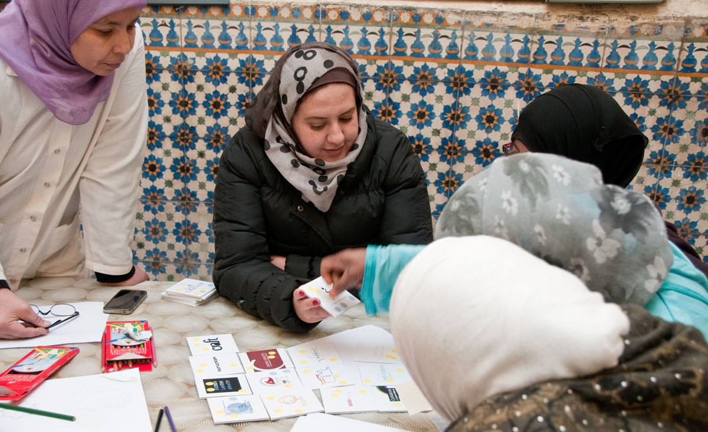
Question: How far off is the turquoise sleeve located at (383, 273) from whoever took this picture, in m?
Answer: Approx. 1.17 m.

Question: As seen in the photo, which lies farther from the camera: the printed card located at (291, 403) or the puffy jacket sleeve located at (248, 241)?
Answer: The puffy jacket sleeve.

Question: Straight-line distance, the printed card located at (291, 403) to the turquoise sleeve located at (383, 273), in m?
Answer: Approx. 0.27 m.

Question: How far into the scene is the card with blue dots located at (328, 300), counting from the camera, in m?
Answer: Approx. 1.38 m.

